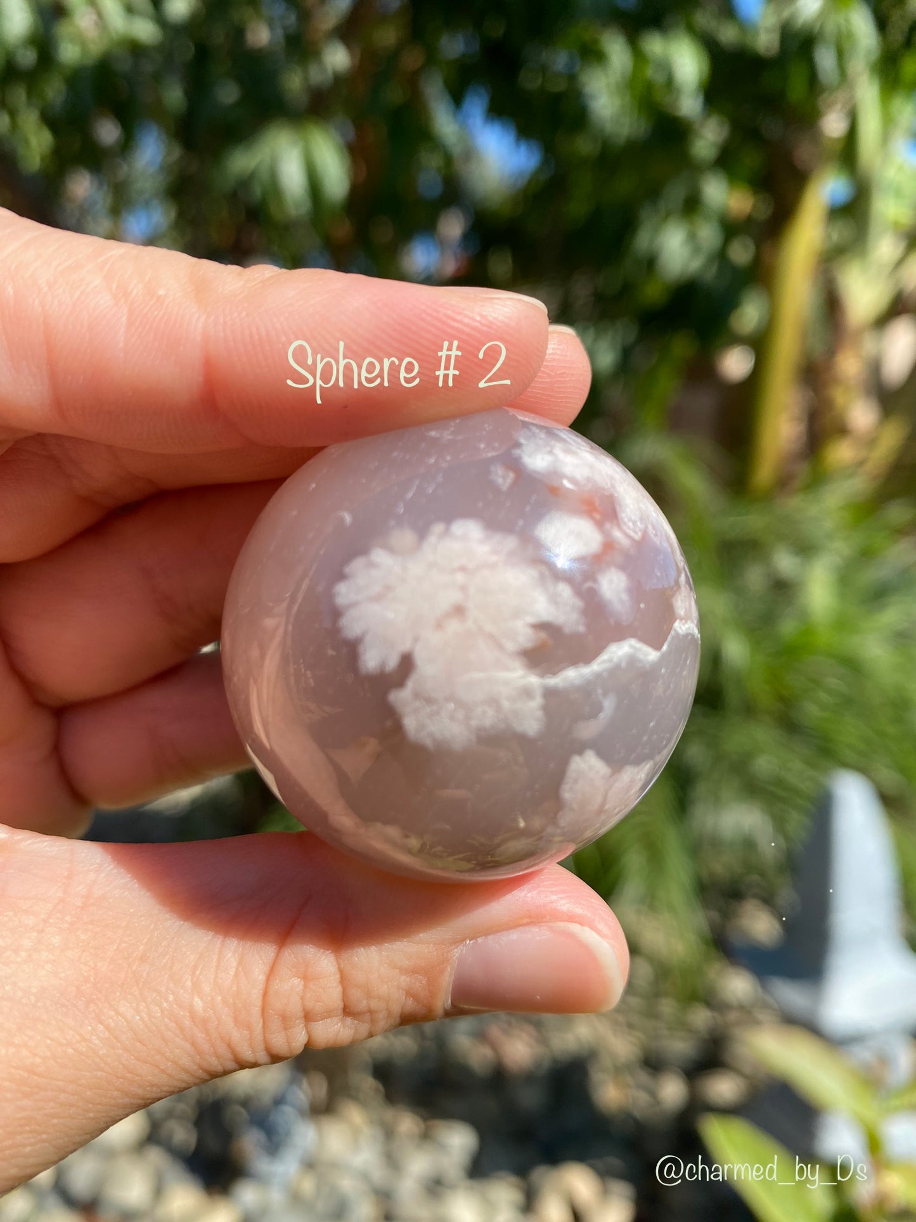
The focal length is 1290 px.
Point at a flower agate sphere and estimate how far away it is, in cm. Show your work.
Location: (461, 646)
Endpoints: (234, 709), (689, 580)
Size in pixels = sqrt((689 - 234)**2 + (709 - 580)**2) = 473 px
Physical size ~ 4.3 cm
Distance = focal length * physical size / size in pixels = 1290 * 4.3 / 473 = 11.7 cm
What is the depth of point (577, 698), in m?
0.12
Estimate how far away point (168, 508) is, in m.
0.16
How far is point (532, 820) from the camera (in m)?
0.12
